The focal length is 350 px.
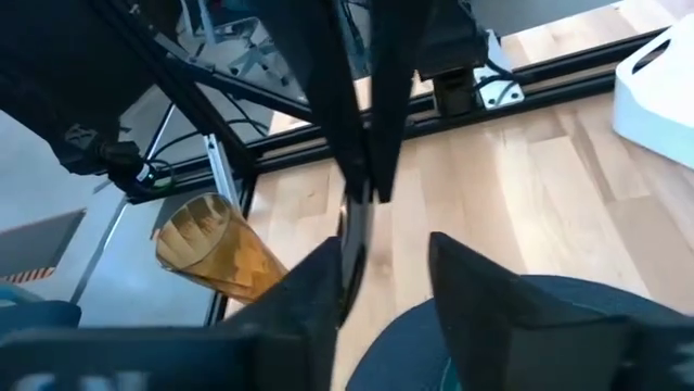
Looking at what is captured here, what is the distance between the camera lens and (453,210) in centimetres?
44.1

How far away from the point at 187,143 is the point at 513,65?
0.609 metres

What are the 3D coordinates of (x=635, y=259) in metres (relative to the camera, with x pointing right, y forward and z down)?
(0.279, 0.337, 0.063)

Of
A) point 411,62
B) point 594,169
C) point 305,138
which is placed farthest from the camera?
point 305,138

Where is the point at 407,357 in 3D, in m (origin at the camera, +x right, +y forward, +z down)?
(0.061, 0.351, 0.164)

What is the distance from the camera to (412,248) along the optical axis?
1.413 feet

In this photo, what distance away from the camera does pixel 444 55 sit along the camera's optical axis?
432mm

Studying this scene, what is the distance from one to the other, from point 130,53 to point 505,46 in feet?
1.892

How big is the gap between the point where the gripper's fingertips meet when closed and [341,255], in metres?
0.020

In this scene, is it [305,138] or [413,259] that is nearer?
[413,259]

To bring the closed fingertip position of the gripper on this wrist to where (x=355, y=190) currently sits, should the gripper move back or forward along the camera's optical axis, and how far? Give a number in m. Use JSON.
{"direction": "back", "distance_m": 0.018}

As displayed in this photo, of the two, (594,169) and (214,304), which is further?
(214,304)

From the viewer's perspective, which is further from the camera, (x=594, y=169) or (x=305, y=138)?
(x=305, y=138)

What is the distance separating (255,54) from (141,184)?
216.3cm

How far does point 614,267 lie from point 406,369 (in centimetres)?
22.5

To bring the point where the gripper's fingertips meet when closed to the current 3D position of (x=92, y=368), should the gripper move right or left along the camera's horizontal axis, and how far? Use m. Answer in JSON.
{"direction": "left", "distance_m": 0.036}

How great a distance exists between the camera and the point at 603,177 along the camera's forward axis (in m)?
0.397

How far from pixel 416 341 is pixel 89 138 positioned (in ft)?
1.762

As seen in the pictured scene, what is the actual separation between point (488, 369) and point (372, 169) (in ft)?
0.167

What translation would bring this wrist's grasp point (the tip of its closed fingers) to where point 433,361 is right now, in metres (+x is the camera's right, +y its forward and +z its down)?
(0.073, 0.231, 0.144)

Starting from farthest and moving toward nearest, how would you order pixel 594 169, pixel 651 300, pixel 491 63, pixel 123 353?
pixel 491 63
pixel 594 169
pixel 651 300
pixel 123 353

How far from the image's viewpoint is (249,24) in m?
2.339

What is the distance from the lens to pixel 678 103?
354mm

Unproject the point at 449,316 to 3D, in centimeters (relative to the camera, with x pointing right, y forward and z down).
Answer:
(2.6, 8.8, 3.1)

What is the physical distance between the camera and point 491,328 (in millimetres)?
67

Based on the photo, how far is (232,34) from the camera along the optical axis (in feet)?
7.786

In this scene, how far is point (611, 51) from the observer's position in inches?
18.77
